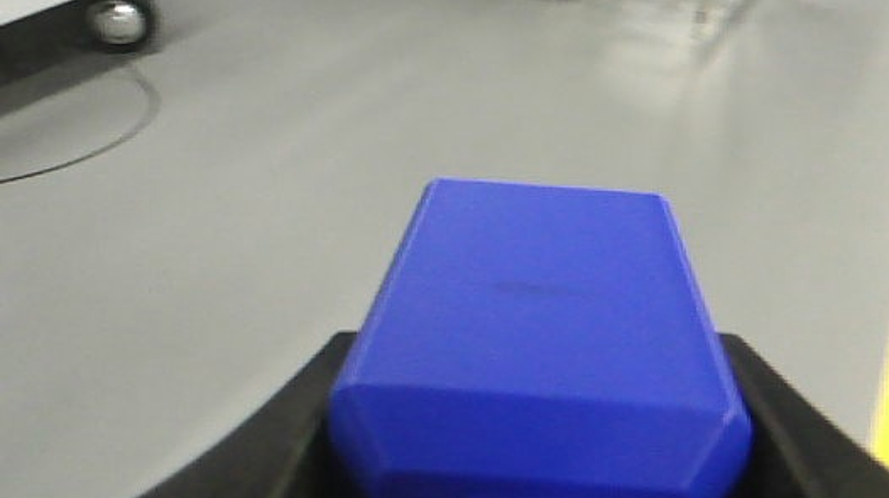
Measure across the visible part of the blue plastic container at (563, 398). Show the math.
Actual span ≈ 4.5 cm
Opposite edges: (332, 396), (741, 401)
Apparent span = √((741 - 332)² + (401 - 396)²) = 409 px
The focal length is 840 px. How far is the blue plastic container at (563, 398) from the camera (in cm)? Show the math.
Depth = focal length · actual span / apparent span = 840 · 4.5 / 409 = 9.2 cm
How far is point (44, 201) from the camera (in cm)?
176.8
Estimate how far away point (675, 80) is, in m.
2.478
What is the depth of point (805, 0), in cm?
310.4
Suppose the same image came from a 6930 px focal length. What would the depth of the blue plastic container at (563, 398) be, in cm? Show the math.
Depth = focal length · actual span / apparent span = 6930 · 4.5 / 409 = 76.2 cm
